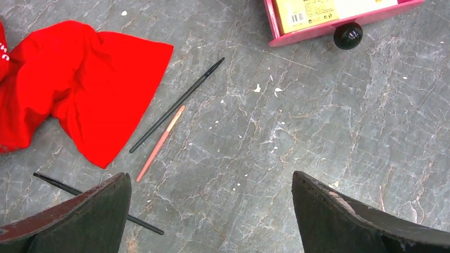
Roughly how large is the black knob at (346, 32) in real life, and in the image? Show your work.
Physical size ≈ 2.8 cm
Edge pixels: (344, 24), (352, 48)
Apparent size = sqrt((352 - 344)^2 + (48 - 24)^2) = 25 px
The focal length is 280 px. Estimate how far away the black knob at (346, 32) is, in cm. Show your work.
Depth = focal length * physical size / apparent size = 280 * 2.8 / 25 = 31.4 cm
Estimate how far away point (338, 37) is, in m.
0.314
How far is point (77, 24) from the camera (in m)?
0.351
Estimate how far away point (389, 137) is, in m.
0.327
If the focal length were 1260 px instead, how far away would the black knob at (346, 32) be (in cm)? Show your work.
Depth = focal length * physical size / apparent size = 1260 * 2.8 / 25 = 141.1 cm
